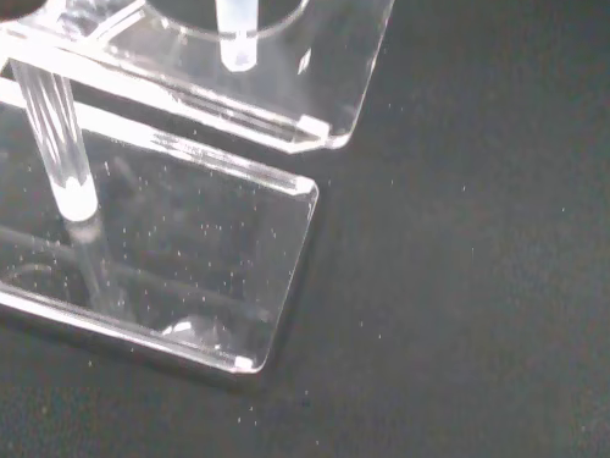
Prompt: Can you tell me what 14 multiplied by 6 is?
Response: 14 multiplied by 6 is 84.

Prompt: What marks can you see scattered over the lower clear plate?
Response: It is dotted with many tiny pale specks.

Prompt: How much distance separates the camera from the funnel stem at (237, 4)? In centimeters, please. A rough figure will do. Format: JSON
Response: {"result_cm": 18}

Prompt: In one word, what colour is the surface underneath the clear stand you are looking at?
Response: Black

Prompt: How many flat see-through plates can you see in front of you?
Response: I can see two flat see-through plates.

